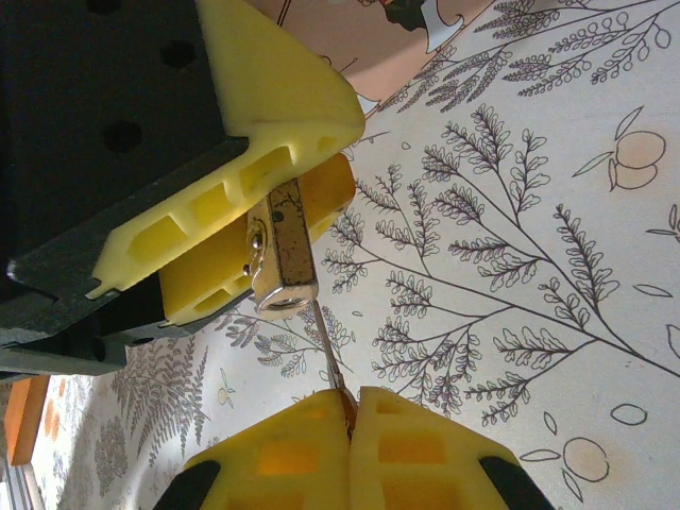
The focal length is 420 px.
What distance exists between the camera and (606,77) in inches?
3.93

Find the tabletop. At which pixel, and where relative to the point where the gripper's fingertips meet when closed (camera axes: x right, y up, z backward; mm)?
[532,266], offset (47, 33, -12)

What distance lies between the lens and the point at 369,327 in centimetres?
14.1

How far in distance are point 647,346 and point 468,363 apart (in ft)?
0.137

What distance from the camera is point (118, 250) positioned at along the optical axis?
0.070m

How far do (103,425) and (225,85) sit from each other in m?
0.344

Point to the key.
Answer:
[327, 356]

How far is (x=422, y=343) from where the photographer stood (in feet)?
0.411

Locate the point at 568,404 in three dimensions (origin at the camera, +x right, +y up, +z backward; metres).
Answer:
(0.052, -0.034, -0.094)

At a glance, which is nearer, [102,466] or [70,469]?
[102,466]

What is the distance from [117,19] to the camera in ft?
0.229

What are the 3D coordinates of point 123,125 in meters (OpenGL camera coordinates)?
(-0.035, 0.020, -0.065)

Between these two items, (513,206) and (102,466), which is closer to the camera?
(513,206)

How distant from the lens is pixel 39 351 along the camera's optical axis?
0.084 m

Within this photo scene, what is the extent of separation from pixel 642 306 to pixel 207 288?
0.325 feet

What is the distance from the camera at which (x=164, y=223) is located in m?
0.075

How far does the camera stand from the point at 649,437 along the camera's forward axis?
8.3cm

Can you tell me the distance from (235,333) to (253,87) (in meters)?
0.153

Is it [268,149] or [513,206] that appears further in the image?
[513,206]
